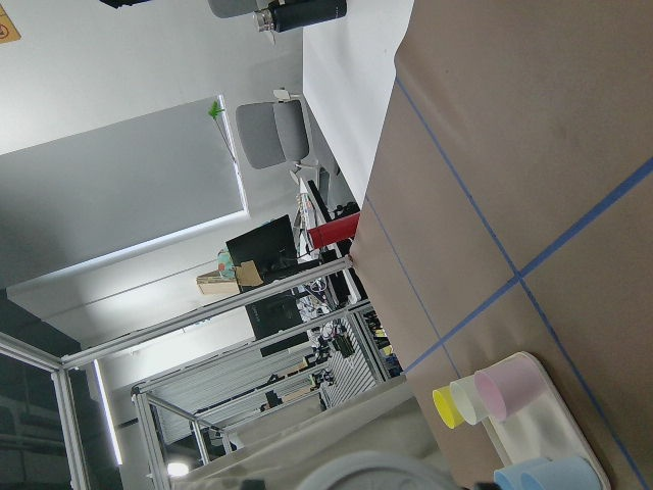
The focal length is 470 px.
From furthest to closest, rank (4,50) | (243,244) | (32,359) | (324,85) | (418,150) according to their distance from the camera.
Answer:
1. (4,50)
2. (243,244)
3. (324,85)
4. (32,359)
5. (418,150)

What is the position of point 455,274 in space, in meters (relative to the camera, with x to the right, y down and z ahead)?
(0.233, 0.056, 0.861)

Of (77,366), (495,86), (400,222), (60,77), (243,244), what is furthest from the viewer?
(60,77)

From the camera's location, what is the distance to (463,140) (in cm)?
68.8

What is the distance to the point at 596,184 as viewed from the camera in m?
0.483

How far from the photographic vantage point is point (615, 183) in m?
0.459

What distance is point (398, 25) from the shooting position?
0.960 m

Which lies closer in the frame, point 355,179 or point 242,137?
point 355,179

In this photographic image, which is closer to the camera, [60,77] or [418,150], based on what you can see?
[418,150]

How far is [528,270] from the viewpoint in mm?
645

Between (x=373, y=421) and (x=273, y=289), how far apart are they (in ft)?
2.557

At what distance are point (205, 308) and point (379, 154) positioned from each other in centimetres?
74.7

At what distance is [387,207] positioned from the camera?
107.4 cm

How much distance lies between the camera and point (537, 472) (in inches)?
26.78

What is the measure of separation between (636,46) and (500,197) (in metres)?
0.275

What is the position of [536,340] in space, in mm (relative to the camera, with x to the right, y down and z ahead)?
(302, 141, 684)

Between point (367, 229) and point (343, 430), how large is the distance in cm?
96.4

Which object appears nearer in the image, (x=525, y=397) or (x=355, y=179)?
(x=525, y=397)

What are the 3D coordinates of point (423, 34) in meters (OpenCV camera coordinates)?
(0.140, -0.306, 0.689)

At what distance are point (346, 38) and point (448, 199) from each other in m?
0.662

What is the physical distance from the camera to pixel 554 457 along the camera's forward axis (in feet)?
2.440

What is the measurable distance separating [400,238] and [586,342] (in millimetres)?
517

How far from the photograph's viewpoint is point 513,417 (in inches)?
32.66
